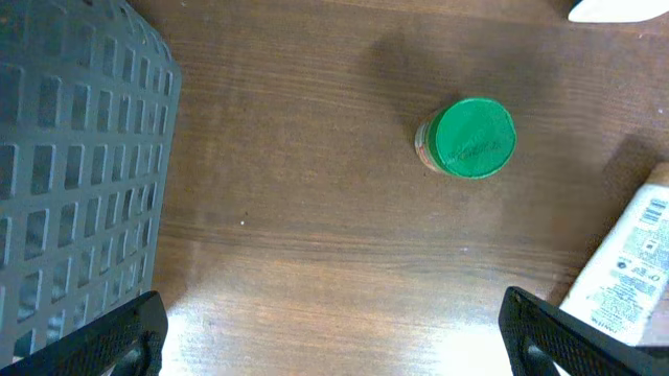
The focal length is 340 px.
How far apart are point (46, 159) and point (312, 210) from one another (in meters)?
0.231

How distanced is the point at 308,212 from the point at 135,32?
0.222 m

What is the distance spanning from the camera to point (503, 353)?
382mm

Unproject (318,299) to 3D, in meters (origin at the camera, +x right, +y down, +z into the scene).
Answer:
(-0.020, 0.124, 0.380)

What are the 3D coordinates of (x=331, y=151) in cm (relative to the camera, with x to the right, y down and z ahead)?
(-0.5, -4.0, 36.4)

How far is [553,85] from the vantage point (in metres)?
0.352

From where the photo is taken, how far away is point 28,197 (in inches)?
7.07

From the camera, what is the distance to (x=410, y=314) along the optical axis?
0.380 metres

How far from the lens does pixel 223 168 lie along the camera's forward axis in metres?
0.368

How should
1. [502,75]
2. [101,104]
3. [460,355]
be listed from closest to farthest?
[101,104] → [502,75] → [460,355]

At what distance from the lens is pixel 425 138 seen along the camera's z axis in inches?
11.85

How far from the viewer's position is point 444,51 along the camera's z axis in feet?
1.152

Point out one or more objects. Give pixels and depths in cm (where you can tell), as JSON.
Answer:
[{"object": "green lid", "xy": [473, 138], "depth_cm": 27.7}, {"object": "packet", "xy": [627, 265], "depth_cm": 33.8}, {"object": "dark mesh basket", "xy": [72, 179]}]

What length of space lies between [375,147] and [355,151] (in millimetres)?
22

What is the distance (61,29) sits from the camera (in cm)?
17.9

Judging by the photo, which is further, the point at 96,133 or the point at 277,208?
the point at 277,208

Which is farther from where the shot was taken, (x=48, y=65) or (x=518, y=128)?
(x=518, y=128)

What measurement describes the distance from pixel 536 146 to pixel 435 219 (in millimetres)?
132
